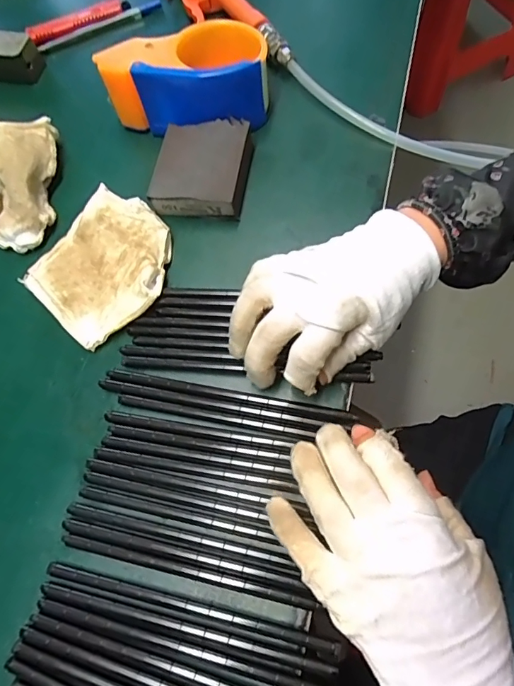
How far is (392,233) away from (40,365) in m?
0.265

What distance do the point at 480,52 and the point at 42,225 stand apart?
142.8 cm

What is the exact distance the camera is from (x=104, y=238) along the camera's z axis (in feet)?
1.140

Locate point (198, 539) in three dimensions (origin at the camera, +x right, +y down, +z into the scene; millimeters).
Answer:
(-34, 117, 267)

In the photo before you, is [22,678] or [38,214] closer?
[22,678]

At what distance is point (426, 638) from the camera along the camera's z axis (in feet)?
0.664

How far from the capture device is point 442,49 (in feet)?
4.030

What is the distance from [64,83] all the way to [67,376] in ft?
1.113

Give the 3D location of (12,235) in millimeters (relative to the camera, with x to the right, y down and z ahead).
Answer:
(-195, -86, 359)

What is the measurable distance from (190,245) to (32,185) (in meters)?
0.138

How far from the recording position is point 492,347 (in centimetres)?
104.7

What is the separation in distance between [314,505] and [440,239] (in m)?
0.175

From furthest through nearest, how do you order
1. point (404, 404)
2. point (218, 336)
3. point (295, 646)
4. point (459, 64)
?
point (459, 64) → point (404, 404) → point (218, 336) → point (295, 646)

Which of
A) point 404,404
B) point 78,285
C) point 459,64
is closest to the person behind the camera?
point 78,285

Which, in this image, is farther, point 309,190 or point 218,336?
point 309,190

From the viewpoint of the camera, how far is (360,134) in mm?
368

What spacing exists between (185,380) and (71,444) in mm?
87

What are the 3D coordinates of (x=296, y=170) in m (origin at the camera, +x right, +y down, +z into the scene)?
(0.034, -0.147, 0.371)

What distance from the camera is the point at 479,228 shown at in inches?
10.38

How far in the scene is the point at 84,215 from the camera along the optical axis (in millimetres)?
359

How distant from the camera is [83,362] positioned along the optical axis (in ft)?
1.059

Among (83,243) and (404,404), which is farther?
(404,404)

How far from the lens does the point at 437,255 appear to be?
0.265m
